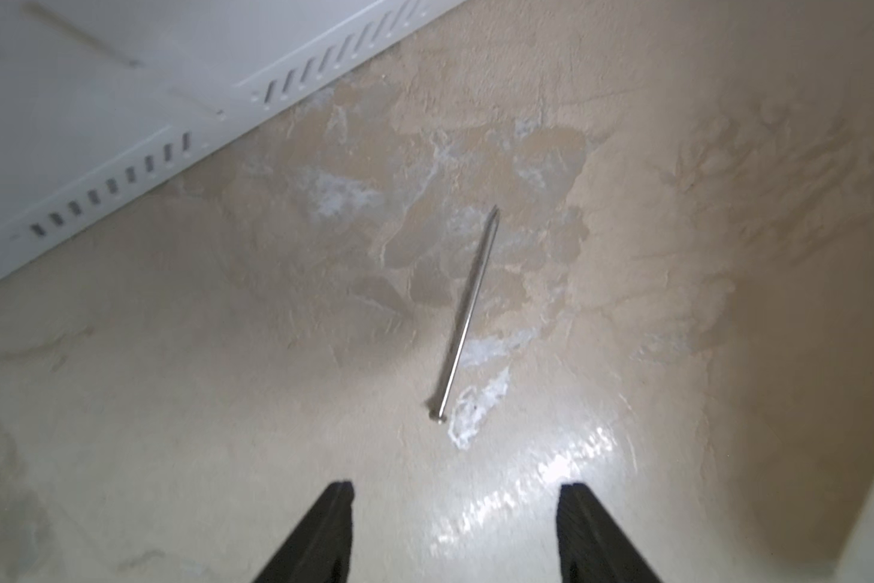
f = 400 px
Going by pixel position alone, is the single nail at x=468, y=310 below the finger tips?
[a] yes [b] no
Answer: [b] no
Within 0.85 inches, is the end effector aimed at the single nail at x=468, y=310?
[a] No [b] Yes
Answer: [b] Yes
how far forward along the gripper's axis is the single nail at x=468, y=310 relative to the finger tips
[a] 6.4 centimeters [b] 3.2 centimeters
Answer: [a] 6.4 centimeters
